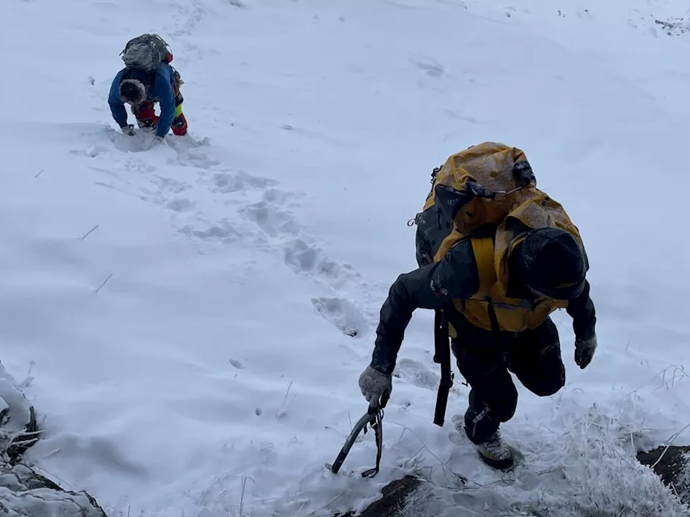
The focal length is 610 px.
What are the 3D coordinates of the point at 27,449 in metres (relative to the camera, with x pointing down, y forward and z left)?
(0.83, 2.74, 1.37)

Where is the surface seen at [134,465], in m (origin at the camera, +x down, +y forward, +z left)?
(0.94, 2.84, 0.95)

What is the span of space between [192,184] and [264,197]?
2.23 feet

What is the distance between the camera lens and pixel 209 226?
519cm

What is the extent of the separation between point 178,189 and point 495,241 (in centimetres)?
408

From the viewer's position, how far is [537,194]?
2402 mm

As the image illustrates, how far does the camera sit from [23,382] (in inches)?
121

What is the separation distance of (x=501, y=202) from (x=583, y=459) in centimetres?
154

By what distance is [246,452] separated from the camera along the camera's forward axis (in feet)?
9.84

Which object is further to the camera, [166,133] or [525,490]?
[166,133]

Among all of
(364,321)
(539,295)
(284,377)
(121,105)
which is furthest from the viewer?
(121,105)

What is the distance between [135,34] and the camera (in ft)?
34.2

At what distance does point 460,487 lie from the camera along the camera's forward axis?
294 centimetres

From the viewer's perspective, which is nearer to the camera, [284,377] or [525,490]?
[525,490]

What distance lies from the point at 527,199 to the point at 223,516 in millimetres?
1846

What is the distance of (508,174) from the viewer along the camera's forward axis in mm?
2409

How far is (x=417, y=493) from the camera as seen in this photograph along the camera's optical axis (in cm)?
287

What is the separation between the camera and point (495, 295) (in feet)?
7.73

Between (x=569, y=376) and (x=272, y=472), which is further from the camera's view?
(x=569, y=376)

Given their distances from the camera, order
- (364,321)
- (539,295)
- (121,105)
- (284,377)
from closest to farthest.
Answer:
1. (539,295)
2. (284,377)
3. (364,321)
4. (121,105)

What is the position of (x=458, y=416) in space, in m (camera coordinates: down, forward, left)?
(0.88, 3.36, -0.63)

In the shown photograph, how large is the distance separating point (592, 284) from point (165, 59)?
4.94 m

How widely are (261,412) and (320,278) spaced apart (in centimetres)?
185
